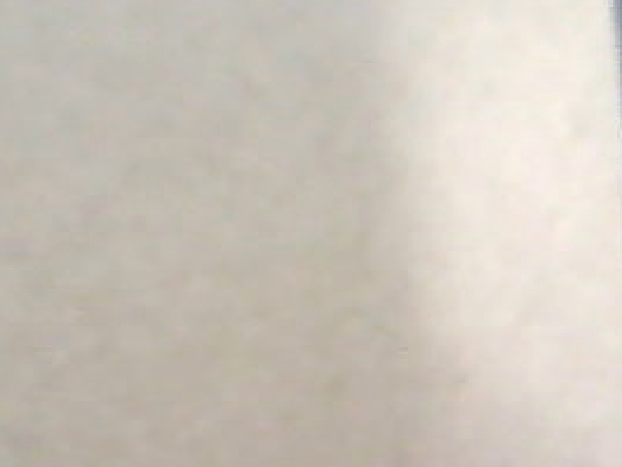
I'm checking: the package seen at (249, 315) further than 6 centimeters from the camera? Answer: yes
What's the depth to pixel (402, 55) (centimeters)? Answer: around 7.4 centimeters
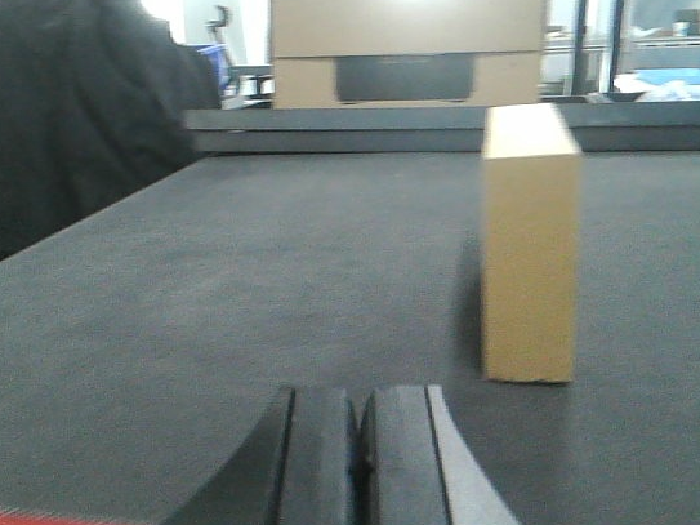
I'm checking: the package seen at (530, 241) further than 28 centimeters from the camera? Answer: yes
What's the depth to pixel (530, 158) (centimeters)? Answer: around 37.0 centimeters
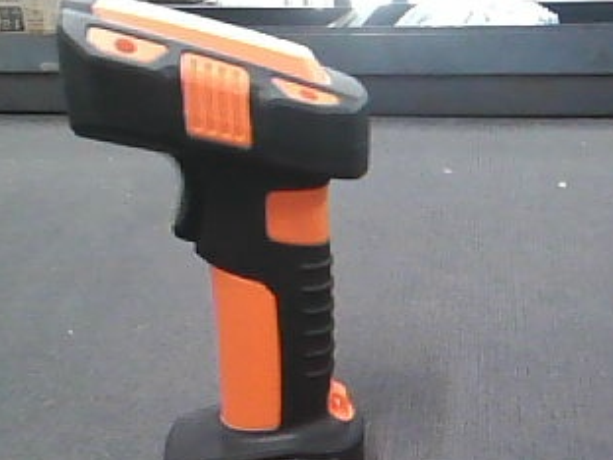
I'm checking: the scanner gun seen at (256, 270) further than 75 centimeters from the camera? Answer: no
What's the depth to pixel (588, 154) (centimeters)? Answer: around 79.1 centimeters
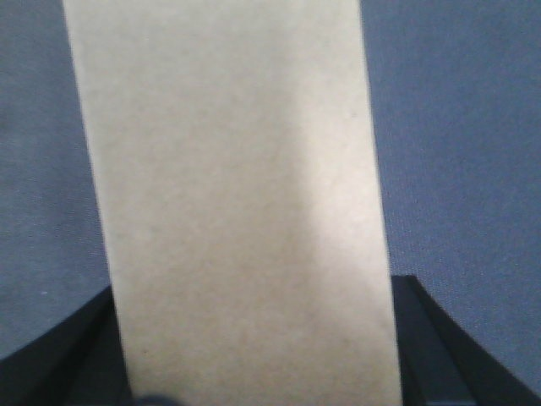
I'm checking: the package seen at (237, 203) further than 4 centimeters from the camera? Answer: yes
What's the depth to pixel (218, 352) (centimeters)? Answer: around 7.6 centimeters
